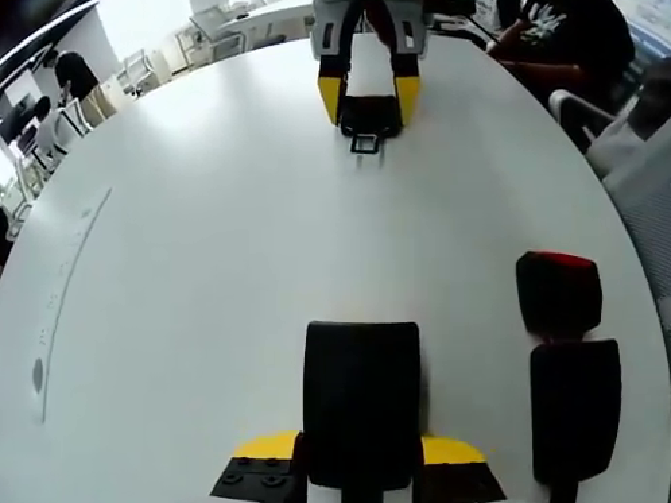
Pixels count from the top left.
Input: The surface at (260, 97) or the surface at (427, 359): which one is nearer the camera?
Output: The surface at (427, 359)
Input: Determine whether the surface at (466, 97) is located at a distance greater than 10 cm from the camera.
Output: Yep
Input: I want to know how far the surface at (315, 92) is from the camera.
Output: ~29.5 cm
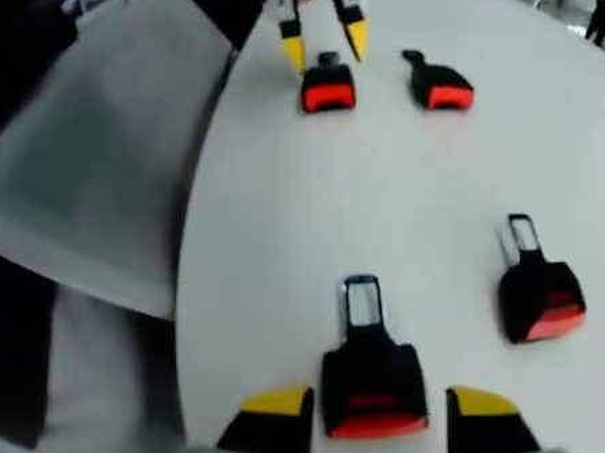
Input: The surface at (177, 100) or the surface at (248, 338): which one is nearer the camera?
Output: The surface at (248, 338)
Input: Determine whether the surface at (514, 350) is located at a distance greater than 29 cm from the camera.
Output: Nope
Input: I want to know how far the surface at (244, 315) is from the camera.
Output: ~17.0 cm
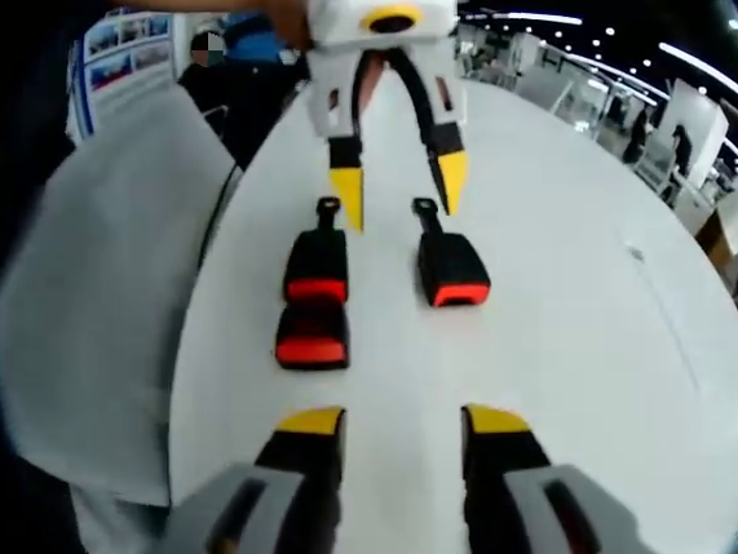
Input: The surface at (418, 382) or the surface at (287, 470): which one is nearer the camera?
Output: The surface at (287, 470)
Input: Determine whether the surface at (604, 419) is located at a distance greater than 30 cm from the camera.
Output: Nope
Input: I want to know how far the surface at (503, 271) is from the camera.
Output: ~25.1 cm
